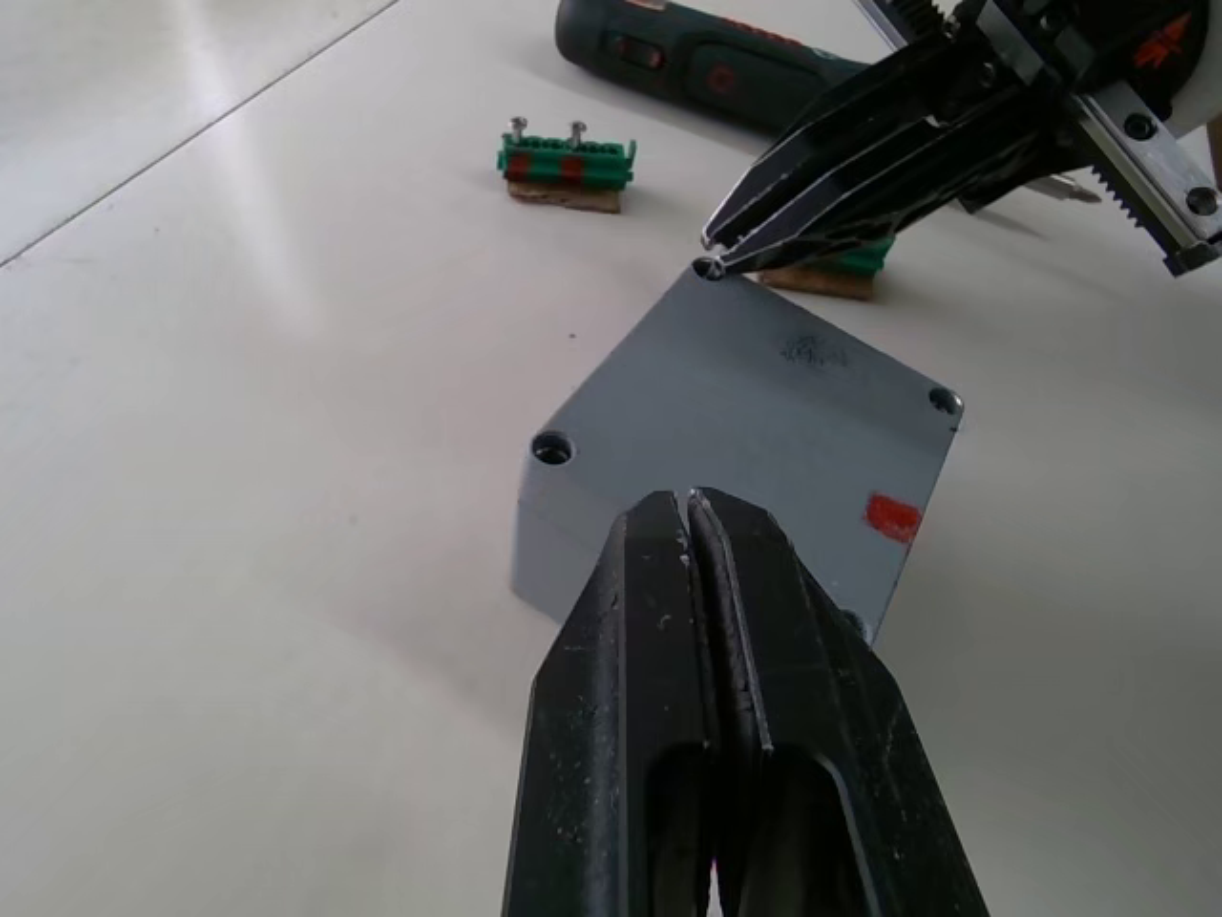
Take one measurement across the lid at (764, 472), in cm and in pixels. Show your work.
Physical span ≈ 7.3 cm
Endpoints: (574, 396), (915, 532)
Span in pixels = √((915 - 574)² + (532 - 396)²) = 367 px
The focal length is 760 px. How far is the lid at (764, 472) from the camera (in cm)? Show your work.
Distance = focal length × physical span / span in pixels = 760 × 7.3 / 367 = 15.1 cm
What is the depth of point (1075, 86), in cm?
15.3
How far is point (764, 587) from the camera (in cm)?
6.9
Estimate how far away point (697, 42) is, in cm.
29.9
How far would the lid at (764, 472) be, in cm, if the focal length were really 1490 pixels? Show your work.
Distance = focal length × physical span / span in pixels = 1490 × 7.3 / 367 = 29.6 cm
